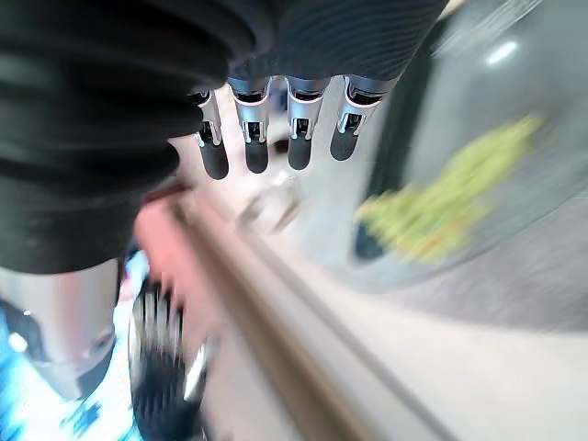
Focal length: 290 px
<question>Let me know whether pixel (74, 312) is farther from the camera than 80 mm. Yes or no?</question>
<answer>yes</answer>
<question>I'm trying to figure out if pixel (413, 176) or pixel (479, 112) is closer to the camera. Which?</question>
<answer>pixel (479, 112)</answer>
<question>I'm trying to figure out if pixel (420, 178) or pixel (533, 183) is closer to the camera. Which?</question>
<answer>pixel (533, 183)</answer>
<question>How far is pixel (420, 178) from pixel (479, 112)?</question>
<answer>124 mm</answer>
<question>Out of pixel (84, 239) and pixel (262, 104), which is closer in?</question>
<answer>pixel (84, 239)</answer>
<question>Kindly provide the distance between pixel (533, 183) and pixel (74, 312).</question>
<answer>466 mm</answer>
